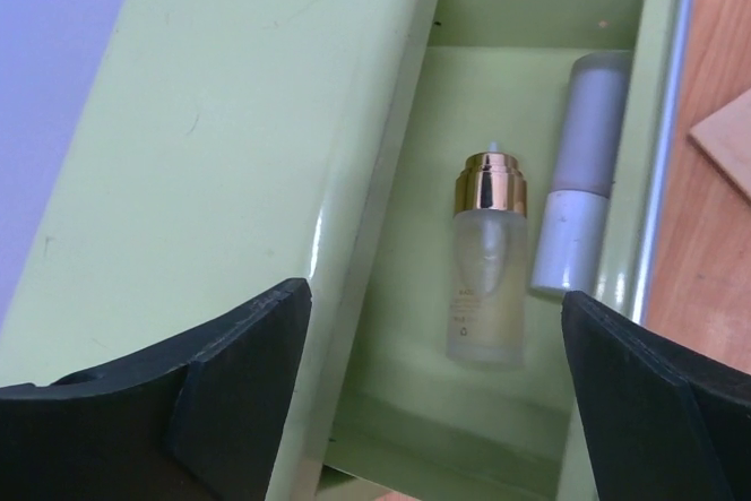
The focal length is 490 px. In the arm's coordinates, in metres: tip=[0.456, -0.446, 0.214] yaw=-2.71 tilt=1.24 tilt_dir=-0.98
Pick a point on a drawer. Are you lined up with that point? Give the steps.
Drawer: pixel (537, 15)
Going straight down, the gripper lands at: (522, 336)
Gap right in the image: about 0.023 m
Gap up in the image: about 0.157 m
Image right, in the arm's axes = (cos(yaw), sin(yaw)) = (cos(-2.71), sin(-2.71)) = (-0.908, -0.418)
Image up, in the arm's axes = (-sin(yaw), cos(yaw)) = (0.418, -0.908)
Move = gap right * image right + gap up * image up = 0.023 * (-0.908, -0.418) + 0.157 * (0.418, -0.908) = (0.045, -0.152) m
Goal = tip + move = (0.456, -0.446) + (0.045, -0.152) = (0.501, -0.598) m
Length of the move = sqrt(0.045^2 + (-0.152)^2) = 0.159 m
Lined up (within 0.02 m)? 0.159 >= 0.02, so no
